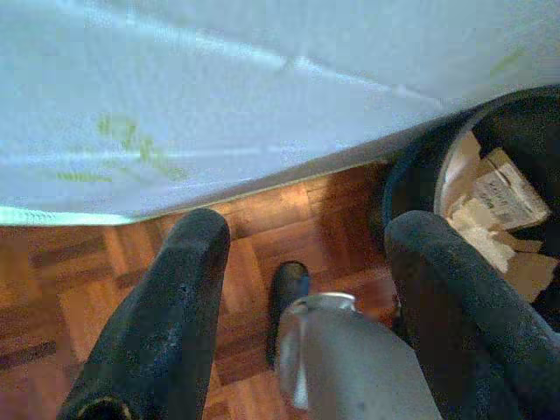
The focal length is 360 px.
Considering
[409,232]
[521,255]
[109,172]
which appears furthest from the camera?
[521,255]

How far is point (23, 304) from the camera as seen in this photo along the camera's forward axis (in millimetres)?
586

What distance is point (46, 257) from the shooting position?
1.931 feet

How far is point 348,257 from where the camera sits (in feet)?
2.11

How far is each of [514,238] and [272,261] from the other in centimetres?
39.0

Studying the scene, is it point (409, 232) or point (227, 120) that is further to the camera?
point (227, 120)

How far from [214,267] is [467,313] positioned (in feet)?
0.17

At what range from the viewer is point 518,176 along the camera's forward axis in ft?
1.73

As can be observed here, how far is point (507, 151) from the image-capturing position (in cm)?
54.3

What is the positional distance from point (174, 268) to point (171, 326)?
13mm

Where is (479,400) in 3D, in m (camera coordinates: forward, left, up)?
(0.061, -0.034, -0.033)

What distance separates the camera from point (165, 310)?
62mm

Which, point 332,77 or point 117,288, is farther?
point 117,288

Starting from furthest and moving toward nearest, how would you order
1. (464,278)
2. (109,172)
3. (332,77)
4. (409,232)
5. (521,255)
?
(521,255)
(109,172)
(332,77)
(409,232)
(464,278)

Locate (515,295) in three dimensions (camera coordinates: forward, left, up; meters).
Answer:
(0.066, -0.043, -0.016)

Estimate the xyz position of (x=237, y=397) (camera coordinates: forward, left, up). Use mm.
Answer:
(626, 80, -333)

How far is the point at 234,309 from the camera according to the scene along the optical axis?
625 millimetres

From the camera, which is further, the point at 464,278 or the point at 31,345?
the point at 31,345

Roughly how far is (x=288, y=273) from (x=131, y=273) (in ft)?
0.87

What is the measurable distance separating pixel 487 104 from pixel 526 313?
1.237 feet

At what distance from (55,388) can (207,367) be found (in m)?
0.68

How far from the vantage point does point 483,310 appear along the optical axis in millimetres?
63

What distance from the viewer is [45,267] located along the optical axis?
0.59 metres
